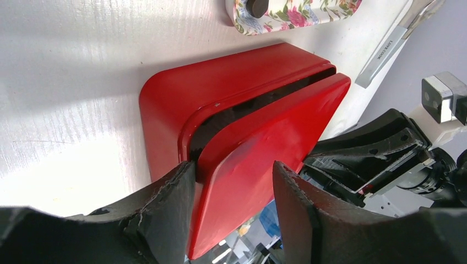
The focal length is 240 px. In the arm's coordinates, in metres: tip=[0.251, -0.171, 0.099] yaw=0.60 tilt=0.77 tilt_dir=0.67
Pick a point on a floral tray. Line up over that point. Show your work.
Floral tray: pixel (291, 14)
Going straight down, the gripper lands at: (234, 163)
Offset right in the picture ≈ 0.142 m
Offset up in the picture ≈ 0.034 m
Picture right, in the arm's axes = (cos(yaw), sin(yaw)) = (cos(0.60), sin(0.60)) = (0.825, 0.565)
Picture up, in the arm's axes = (-sin(yaw), cos(yaw)) = (-0.565, 0.825)
Move = offset right × picture right + offset up × picture up = 0.142 × (0.825, 0.565) + 0.034 × (-0.565, 0.825) = (0.098, 0.108) m
Target = tip + move = (0.251, -0.171) + (0.098, 0.108) = (0.349, -0.063) m
Length of the move = √(0.098² + 0.108²) = 0.146 m
Already lined up (within 0.02 m)? 0.146 ≥ 0.02, so no
